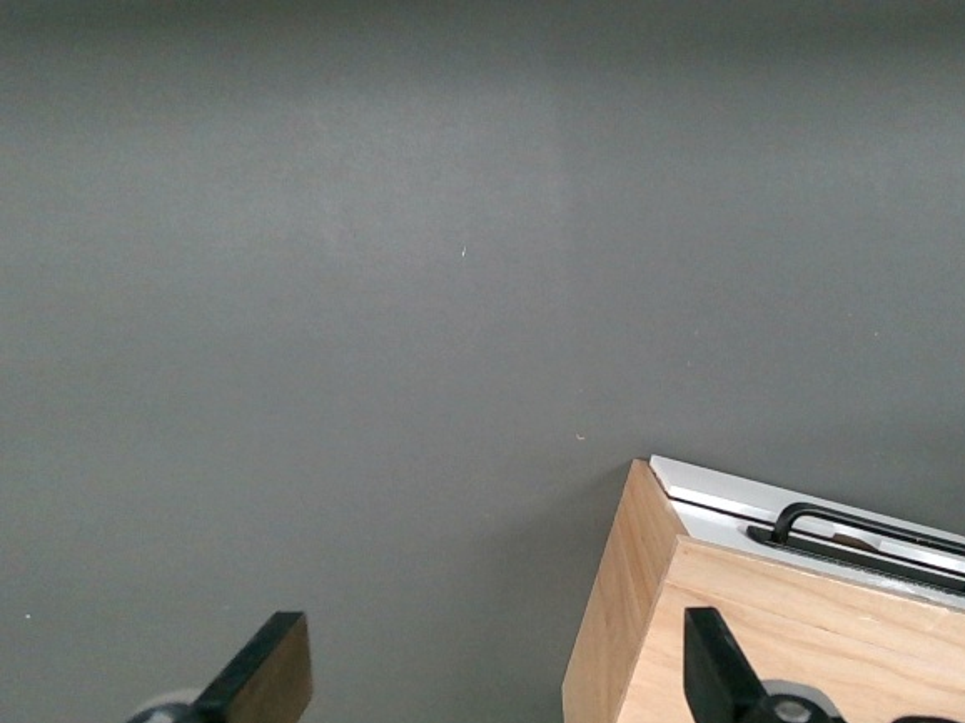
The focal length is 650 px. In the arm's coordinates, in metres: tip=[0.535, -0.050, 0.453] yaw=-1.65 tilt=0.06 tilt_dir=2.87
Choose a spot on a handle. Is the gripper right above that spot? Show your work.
Handle: pixel (773, 535)
Where the gripper would land: (534, 402)
Error right in the picture ≈ 0.176 m
Error up in the picture ≈ -0.078 m
Picture right, in the arm's axes = (cos(yaw), sin(yaw)) = (cos(-1.65), sin(-1.65)) = (-0.079, -0.997)
Picture up, in the arm's axes = (-sin(yaw), cos(yaw)) = (0.997, -0.079)
Move = error right × picture right + error up × picture up = 0.176 × (-0.079, -0.997) + (-0.078) × (0.997, -0.079) = (-0.092, -0.169) m
New position = tip + move = (0.535, -0.050) + (-0.092, -0.169) = (0.443, -0.219) m
Length of the move = √((-0.092)² + (-0.169)²) = 0.192 m
Lined up (within 0.02 m)? 0.192 ≥ 0.02, so no
